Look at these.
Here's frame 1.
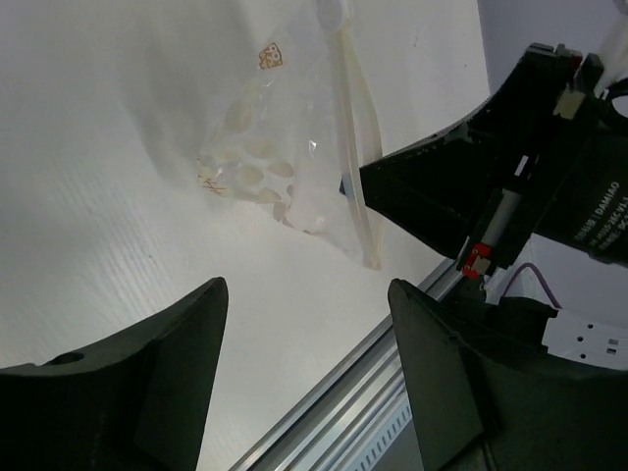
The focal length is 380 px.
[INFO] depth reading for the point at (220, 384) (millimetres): 338
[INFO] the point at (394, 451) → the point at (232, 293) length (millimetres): 357
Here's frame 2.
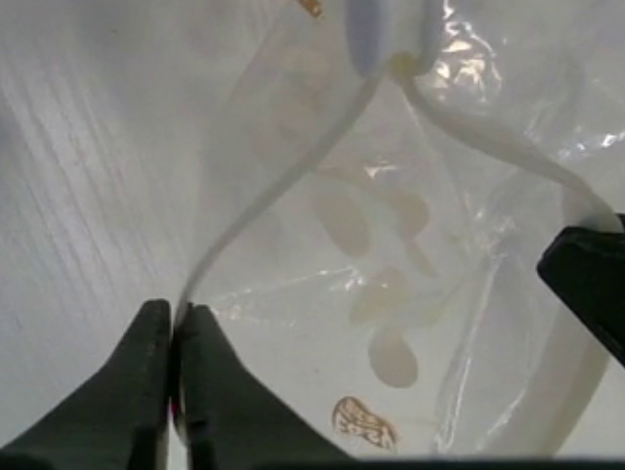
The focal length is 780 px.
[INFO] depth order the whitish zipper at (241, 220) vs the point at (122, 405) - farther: whitish zipper at (241, 220)
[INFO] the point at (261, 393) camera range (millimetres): 98
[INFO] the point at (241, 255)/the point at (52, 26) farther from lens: point at (241, 255)
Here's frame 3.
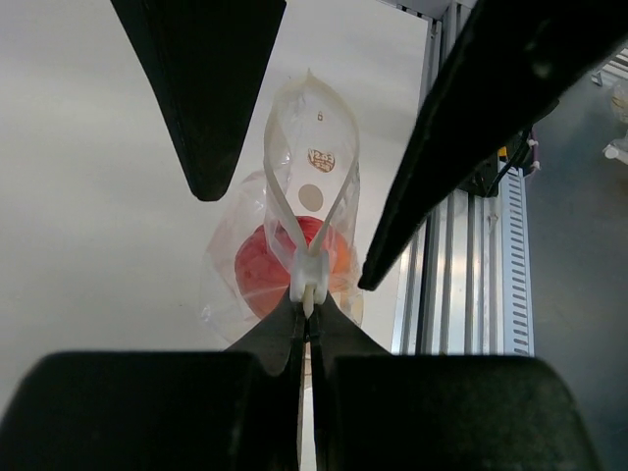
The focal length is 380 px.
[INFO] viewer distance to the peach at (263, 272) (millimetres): 192
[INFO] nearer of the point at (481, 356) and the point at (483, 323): point at (481, 356)
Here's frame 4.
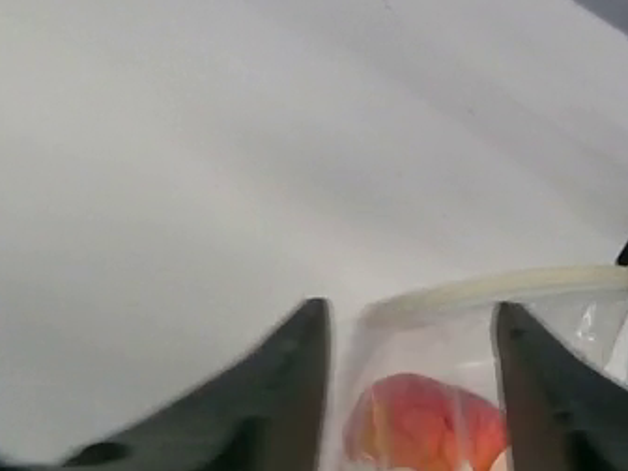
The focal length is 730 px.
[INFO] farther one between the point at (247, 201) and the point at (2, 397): point at (247, 201)
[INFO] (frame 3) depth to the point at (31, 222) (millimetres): 351
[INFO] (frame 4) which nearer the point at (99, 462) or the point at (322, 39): point at (99, 462)
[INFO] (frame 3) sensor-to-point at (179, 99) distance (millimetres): 92
